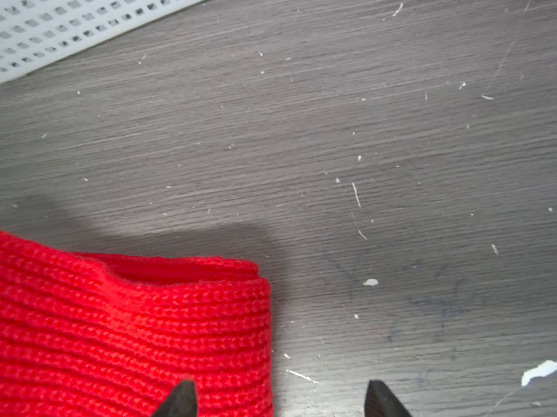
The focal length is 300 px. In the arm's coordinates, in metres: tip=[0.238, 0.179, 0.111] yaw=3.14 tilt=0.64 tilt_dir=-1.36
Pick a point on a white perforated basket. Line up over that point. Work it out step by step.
White perforated basket: pixel (14, 26)
Spot straight below the gripper: (317, 334)
Gap right in the image ≈ -0.179 m
Gap up in the image ≈ 0.175 m
Image right, in the arm's axes = (cos(yaw), sin(yaw)) = (cos(3.14), sin(3.14)) = (-1.000, 0.002)
Image up, in the arm's axes = (-sin(yaw), cos(yaw)) = (-0.002, -1.000)
Move = gap right × image right + gap up × image up = -0.179 × (-1.000, 0.002) + 0.175 × (-0.002, -1.000) = (0.179, -0.175) m
Goal = tip + move = (0.238, 0.179) + (0.179, -0.175) = (0.417, 0.004) m
Length of the move = √(0.179² + (-0.175)²) = 0.250 m
Lined up to begin with (within 0.02 m)? 0.250 ≥ 0.02, so no
